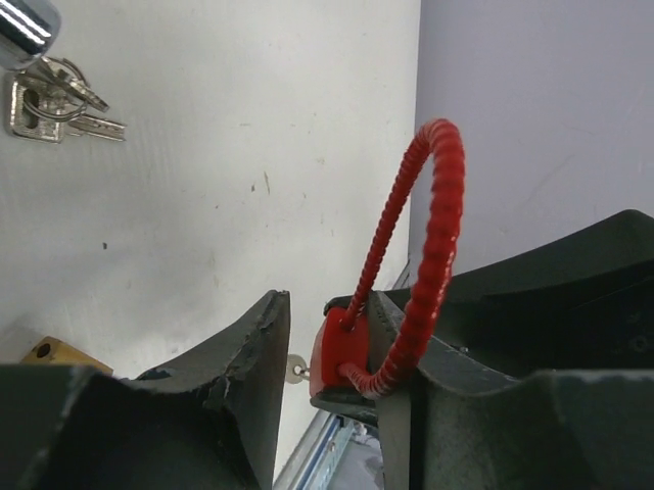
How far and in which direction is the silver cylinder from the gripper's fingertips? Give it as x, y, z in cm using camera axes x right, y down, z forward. (-7.3, -7.4, -5.2)
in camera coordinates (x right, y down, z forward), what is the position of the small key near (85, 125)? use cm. (-8.1, -4.2, 13.3)
